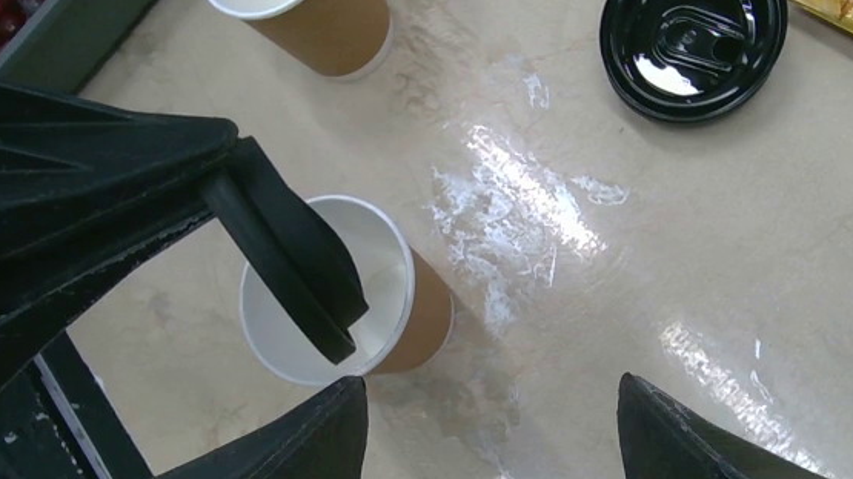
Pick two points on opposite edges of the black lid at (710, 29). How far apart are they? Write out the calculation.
Actual size ≈ 8.9 cm
Opposite edges: (601, 29), (786, 29)
Size in pixels = 786 − 601 = 185 px
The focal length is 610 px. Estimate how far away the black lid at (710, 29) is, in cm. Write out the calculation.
Depth = focal length × actual size ÷ size in pixels = 610 × 8.9 ÷ 185 = 29.3 cm
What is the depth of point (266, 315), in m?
0.290
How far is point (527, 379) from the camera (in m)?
0.334
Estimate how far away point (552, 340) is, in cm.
33.3
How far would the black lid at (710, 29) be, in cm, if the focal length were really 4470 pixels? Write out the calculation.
Depth = focal length × actual size ÷ size in pixels = 4470 × 8.9 ÷ 185 = 215.0 cm
